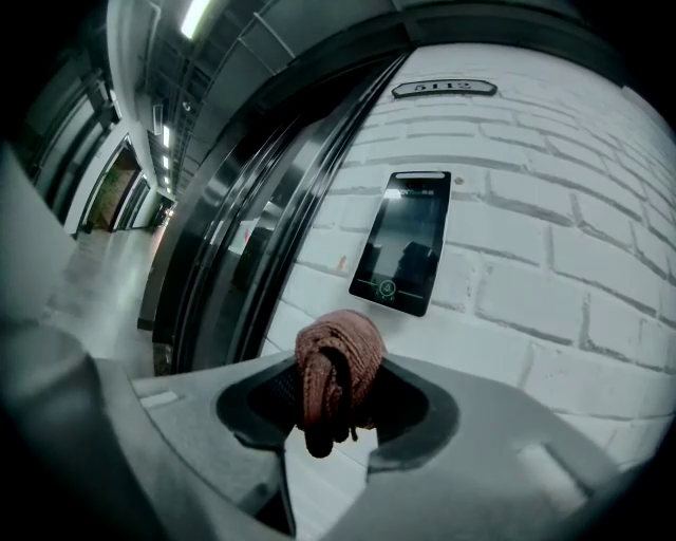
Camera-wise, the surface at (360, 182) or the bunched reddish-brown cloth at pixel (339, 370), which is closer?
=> The bunched reddish-brown cloth at pixel (339, 370)
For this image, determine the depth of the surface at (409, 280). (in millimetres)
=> 128 mm
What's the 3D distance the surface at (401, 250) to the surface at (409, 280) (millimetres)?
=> 29 mm
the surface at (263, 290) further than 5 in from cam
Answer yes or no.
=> Yes
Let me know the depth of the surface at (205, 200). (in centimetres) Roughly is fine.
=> 142 cm
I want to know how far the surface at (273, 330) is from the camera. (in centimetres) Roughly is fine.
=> 22 cm
